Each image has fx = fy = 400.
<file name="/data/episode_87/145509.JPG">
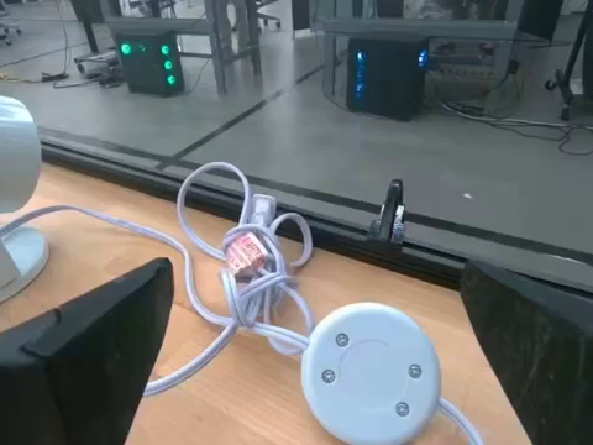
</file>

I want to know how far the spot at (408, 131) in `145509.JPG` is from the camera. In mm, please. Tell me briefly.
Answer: Roughly 2347 mm.
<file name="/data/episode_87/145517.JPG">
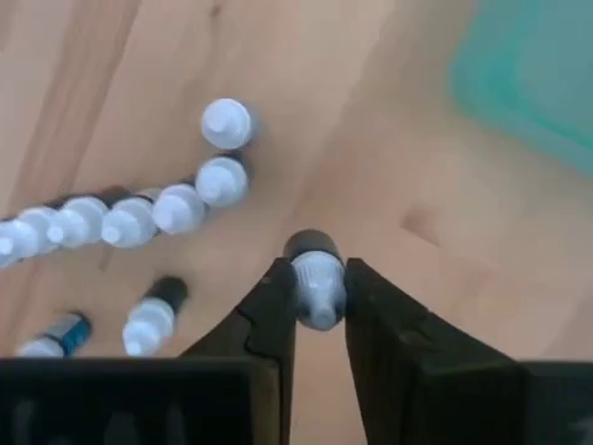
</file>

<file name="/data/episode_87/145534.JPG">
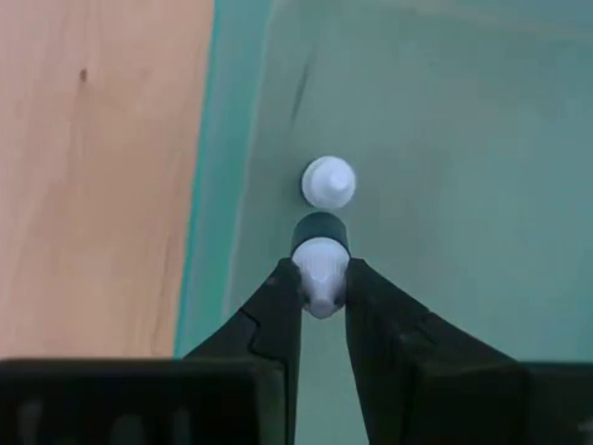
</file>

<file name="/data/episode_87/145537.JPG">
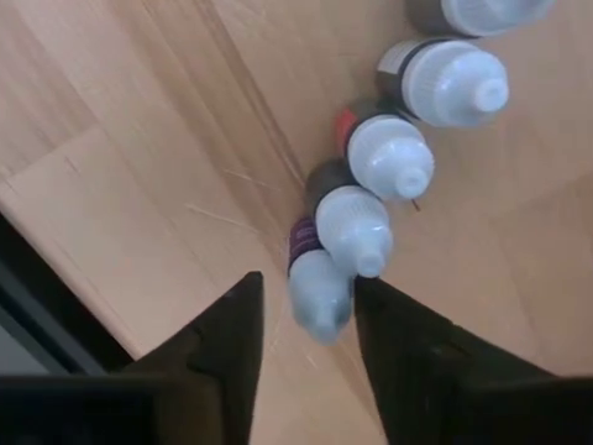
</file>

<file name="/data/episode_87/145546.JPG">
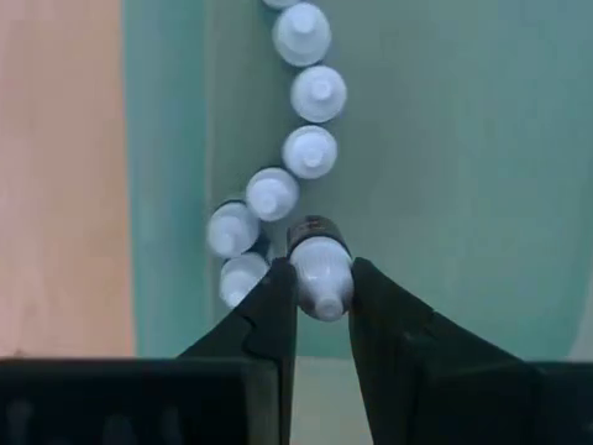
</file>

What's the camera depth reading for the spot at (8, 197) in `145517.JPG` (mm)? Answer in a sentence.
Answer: I'd say 177 mm.
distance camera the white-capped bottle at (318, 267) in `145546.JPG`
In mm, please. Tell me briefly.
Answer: Maybe 100 mm.
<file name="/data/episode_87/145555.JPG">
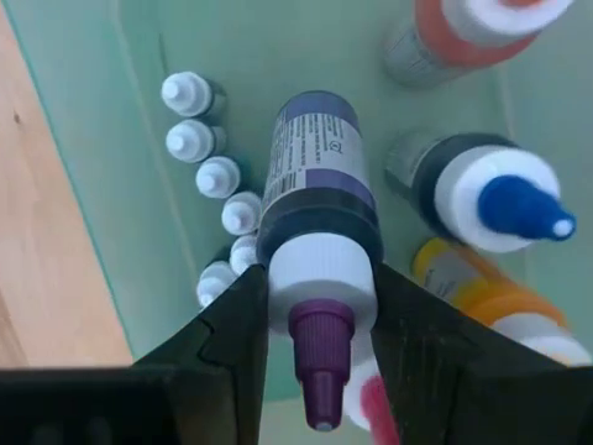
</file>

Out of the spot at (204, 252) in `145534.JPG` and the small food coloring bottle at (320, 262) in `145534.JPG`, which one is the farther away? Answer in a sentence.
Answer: The spot at (204, 252) in `145534.JPG`, it's more distant.
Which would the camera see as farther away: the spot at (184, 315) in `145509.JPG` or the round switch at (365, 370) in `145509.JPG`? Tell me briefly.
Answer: The spot at (184, 315) in `145509.JPG`.
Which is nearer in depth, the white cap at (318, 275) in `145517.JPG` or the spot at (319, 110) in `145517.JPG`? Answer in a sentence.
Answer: It looks like the white cap at (318, 275) in `145517.JPG` is nearer.
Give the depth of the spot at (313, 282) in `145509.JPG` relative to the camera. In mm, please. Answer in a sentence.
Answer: I'd say 303 mm.
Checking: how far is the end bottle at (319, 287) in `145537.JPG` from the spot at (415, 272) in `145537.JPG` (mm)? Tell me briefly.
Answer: Just about 57 mm.
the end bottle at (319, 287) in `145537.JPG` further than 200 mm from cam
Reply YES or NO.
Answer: NO
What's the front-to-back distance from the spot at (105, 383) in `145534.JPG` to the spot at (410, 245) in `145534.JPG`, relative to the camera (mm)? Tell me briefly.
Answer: Approximately 136 mm.
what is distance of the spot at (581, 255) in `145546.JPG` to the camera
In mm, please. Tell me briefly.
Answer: 178 mm, roughly.
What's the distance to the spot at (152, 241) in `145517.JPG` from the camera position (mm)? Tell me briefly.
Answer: Looks like 183 mm.
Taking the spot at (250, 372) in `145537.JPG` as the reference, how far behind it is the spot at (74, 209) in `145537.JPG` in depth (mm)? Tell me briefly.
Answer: 47 mm, approximately.
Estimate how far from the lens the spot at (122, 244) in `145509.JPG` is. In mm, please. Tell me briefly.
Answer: Around 343 mm.
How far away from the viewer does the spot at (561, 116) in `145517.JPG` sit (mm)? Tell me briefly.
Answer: Somewhere near 172 mm.
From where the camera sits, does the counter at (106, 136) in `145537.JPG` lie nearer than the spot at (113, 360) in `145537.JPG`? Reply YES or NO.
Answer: YES
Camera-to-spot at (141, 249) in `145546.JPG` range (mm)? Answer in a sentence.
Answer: It's 177 mm away.
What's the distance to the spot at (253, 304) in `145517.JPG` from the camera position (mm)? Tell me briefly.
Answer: Around 78 mm.
